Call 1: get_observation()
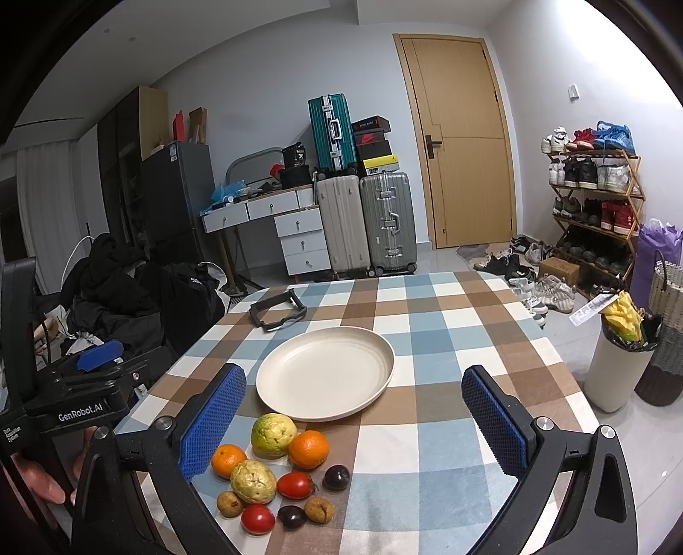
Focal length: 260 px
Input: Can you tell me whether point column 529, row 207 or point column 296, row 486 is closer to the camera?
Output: Point column 296, row 486.
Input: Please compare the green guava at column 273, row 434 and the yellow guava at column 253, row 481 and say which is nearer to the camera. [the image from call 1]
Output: The yellow guava.
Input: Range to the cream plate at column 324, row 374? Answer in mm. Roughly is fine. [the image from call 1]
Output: 370 mm.
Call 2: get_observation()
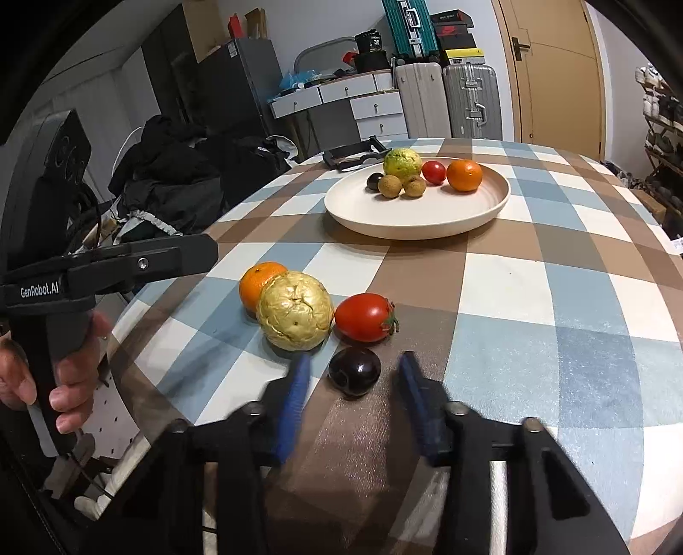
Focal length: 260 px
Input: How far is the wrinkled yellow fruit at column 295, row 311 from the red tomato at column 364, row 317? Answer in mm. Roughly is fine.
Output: 36 mm.
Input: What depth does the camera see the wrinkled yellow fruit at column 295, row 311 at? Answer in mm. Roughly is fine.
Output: 132 mm.
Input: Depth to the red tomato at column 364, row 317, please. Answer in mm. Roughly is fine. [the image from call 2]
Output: 139 mm.
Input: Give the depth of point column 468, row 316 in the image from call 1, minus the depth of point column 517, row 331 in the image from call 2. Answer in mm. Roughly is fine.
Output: 315 mm.
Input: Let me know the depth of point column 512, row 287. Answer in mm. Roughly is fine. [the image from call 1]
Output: 1256 mm.
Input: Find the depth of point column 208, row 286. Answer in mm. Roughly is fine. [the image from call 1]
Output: 964 mm.
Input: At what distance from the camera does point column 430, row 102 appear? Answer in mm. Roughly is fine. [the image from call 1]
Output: 1871 mm.
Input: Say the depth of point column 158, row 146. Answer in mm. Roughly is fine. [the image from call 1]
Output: 1593 mm.
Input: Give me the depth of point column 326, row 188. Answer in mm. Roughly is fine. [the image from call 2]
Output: 381 mm.
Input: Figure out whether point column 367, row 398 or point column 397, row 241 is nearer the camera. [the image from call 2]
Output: Point column 367, row 398.
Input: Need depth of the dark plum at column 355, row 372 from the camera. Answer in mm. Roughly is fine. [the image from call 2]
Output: 121 mm.
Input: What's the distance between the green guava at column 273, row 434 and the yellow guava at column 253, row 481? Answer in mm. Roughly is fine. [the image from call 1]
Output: 59 mm.
